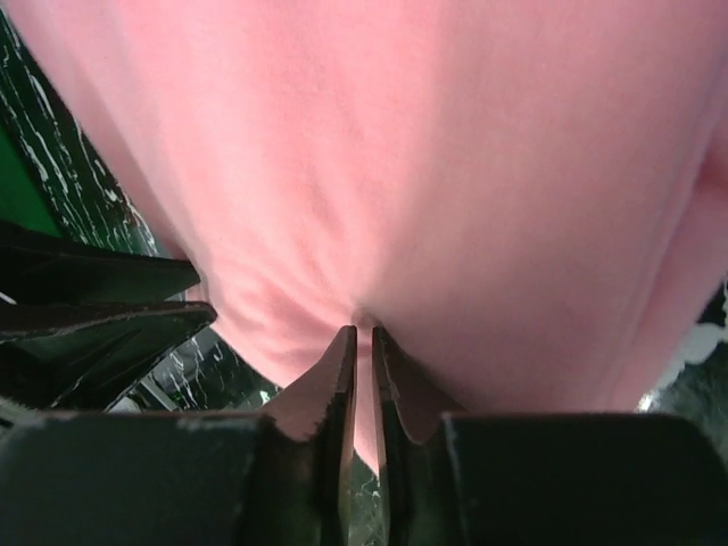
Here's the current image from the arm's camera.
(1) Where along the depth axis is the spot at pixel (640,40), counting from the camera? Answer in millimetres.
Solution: 77 mm
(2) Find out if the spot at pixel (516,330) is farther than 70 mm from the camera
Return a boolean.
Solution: true
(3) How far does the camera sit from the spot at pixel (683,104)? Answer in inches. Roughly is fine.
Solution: 3 in
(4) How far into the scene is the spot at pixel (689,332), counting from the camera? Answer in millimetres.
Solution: 92 mm
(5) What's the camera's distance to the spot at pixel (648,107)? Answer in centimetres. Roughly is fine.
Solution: 8 cm
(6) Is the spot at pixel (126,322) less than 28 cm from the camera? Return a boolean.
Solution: true
